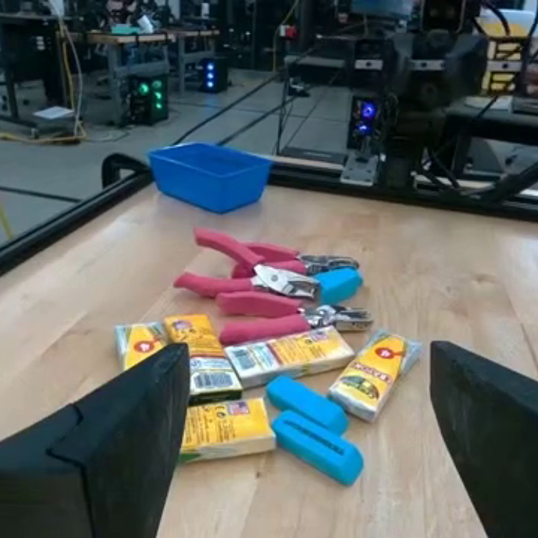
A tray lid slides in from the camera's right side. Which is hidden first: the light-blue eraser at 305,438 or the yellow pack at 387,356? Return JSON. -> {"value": "the yellow pack"}
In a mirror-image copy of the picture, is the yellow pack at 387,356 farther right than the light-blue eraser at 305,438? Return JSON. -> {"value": "no"}
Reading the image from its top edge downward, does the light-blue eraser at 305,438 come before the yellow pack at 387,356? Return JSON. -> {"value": "no"}
